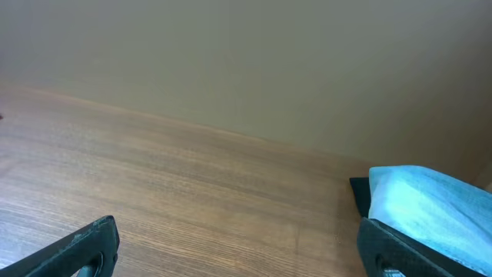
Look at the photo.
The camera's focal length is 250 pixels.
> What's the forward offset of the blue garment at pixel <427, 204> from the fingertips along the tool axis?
About 19.9 cm
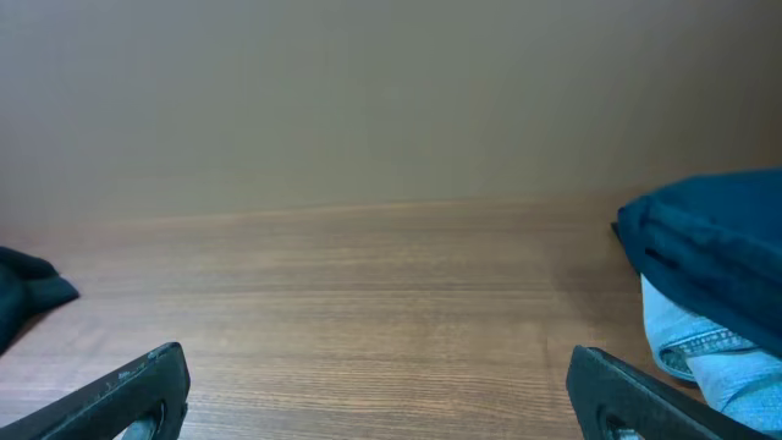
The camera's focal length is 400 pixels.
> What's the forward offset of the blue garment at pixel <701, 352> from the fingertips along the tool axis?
About 12.8 cm
